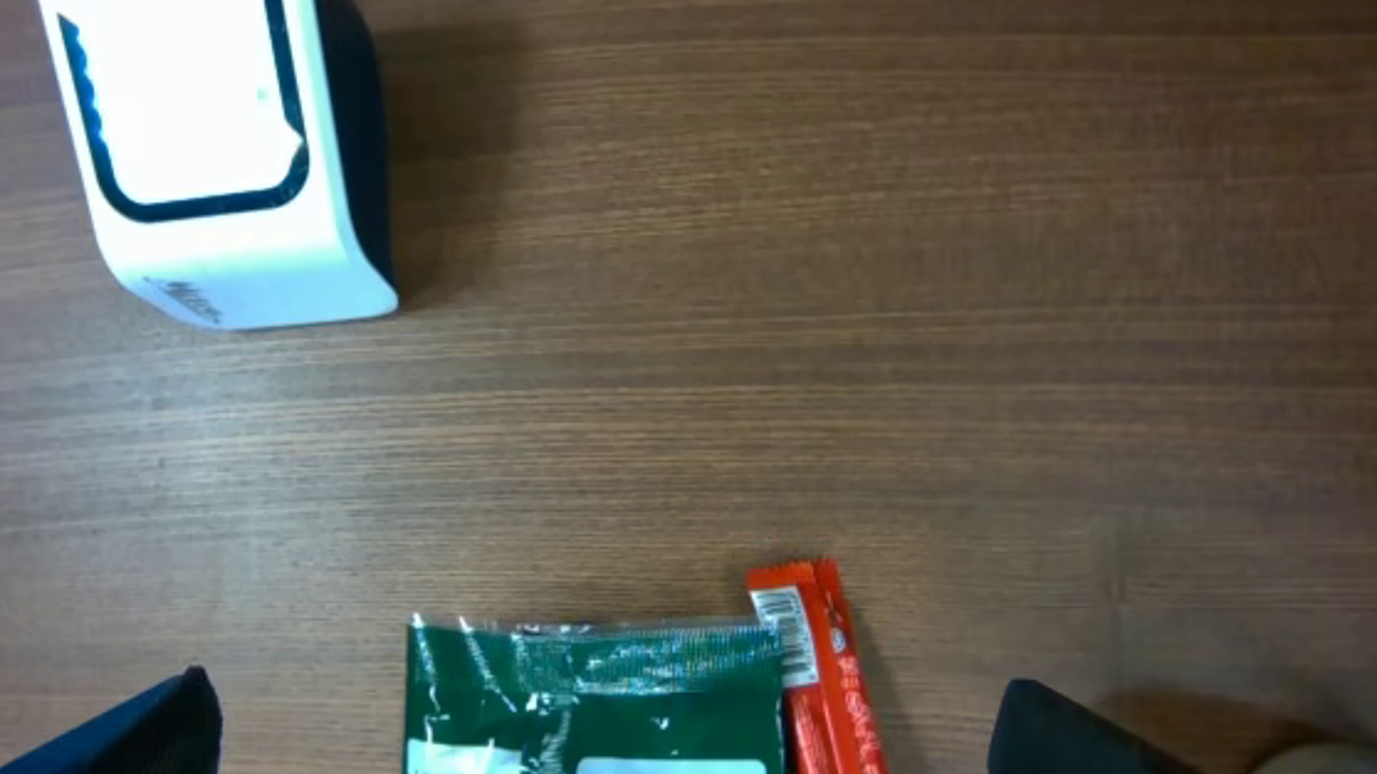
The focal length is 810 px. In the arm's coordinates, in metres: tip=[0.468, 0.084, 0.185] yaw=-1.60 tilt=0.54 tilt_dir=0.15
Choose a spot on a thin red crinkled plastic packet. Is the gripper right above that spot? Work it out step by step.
Thin red crinkled plastic packet: at (797, 589)
Where the gripper would land: (667, 573)
Error right in the picture ≈ 0.044 m
Error up in the picture ≈ -0.004 m
Picture right, in the arm's axes = (cos(yaw), sin(yaw)) = (cos(-1.60), sin(-1.60)) = (-0.029, -1.000)
Picture up, in the arm's axes = (-sin(yaw), cos(yaw)) = (1.000, -0.029)
Move = error right × picture right + error up × picture up = 0.044 × (-0.029, -1.000) + (-0.004) × (1.000, -0.029) = (-0.005, -0.044) m
Target = tip + move = (0.468, 0.084) + (-0.005, -0.044) = (0.463, 0.040) m
Length of the move = √((-0.005)² + (-0.044)²) = 0.044 m
Lined up (within 0.02 m)? 0.044 ≥ 0.02, so no
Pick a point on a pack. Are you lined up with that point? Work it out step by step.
Pack: at (594, 733)
Where the gripper would land: (667, 573)
Error right in the picture ≈ -0.023 m
Error up in the picture ≈ -0.049 m
Picture right, in the arm's axes = (cos(yaw), sin(yaw)) = (cos(-1.60), sin(-1.60)) = (-0.029, -1.000)
Picture up, in the arm's axes = (-sin(yaw), cos(yaw)) = (1.000, -0.029)
Move = error right × picture right + error up × picture up = -0.023 × (-0.029, -1.000) + (-0.049) × (1.000, -0.029) = (-0.048, 0.024) m
Target = tip + move = (0.468, 0.084) + (-0.048, 0.024) = (0.420, 0.108) m
Length of the move = √((-0.048)² + 0.024²) = 0.054 m
Lined up (within 0.02 m)? 0.054 ≥ 0.02, so no
